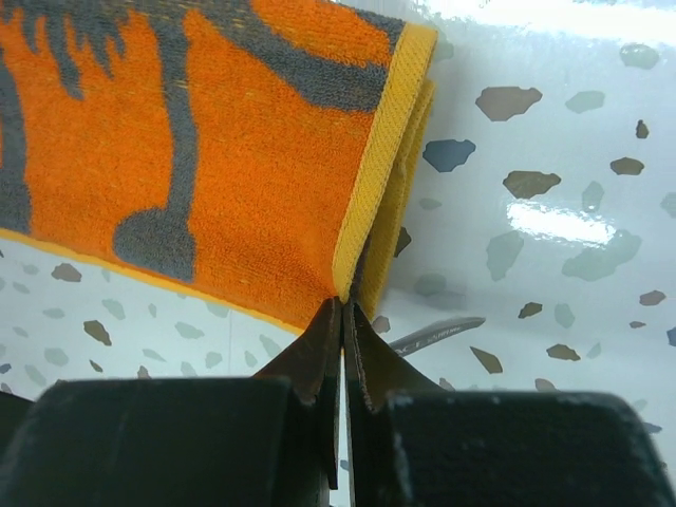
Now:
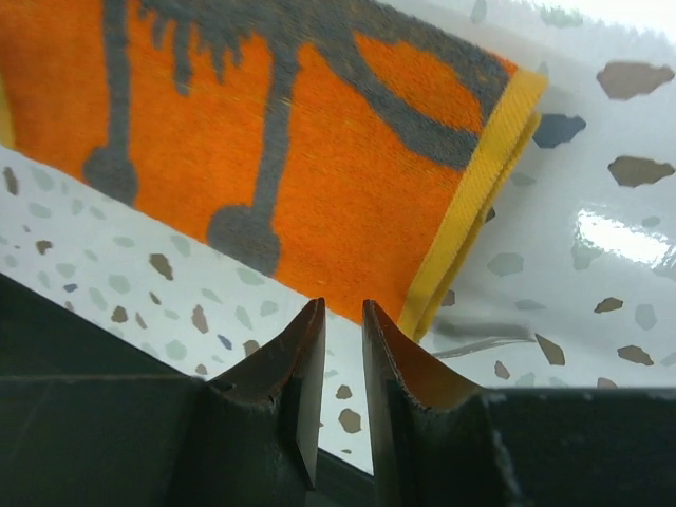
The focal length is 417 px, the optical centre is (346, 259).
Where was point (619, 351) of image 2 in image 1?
[548, 351]
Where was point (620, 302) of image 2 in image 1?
[540, 306]
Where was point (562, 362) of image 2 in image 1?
[500, 370]
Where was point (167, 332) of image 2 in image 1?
hidden
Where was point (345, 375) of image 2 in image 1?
hidden
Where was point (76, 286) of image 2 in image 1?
[10, 365]
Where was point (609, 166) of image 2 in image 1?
[504, 182]
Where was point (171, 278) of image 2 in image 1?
[110, 343]
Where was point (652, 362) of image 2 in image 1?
[578, 357]
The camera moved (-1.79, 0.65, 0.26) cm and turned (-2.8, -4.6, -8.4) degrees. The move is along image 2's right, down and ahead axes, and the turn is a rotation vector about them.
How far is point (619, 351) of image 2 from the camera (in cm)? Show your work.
In image 1: (548, 351)
Lens distortion: small
With the camera's turn undone = (548, 351) rotated by (2.8, 4.6, 8.4) degrees = (573, 365)
Parallax in x = 573 - 619 = -46 px
Pixels from centre = 573 - 346 = 227 px
Depth = (focal length · move right - pixels from centre · move ahead) / parallax = (417 · (-1.79) - 227 · 0.26) / (-46) = (-746.43 - 59.02) / (-46) = -805.45 / (-46) = 17.5 cm
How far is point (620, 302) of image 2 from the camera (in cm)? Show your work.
In image 1: (540, 306)
Lens distortion: small
With the camera's turn undone = (540, 306) rotated by (2.8, 4.6, 8.4) degrees = (573, 318)
Parallax in x = 573 - 620 = -47 px
Pixels from centre = 573 - 346 = 227 px
Depth = (focal length · move right - pixels from centre · move ahead) / parallax = (417 · (-1.79) - 227 · 0.26) / (-47) = (-746.43 - 59.02) / (-47) = -805.45 / (-47) = 17.1 cm
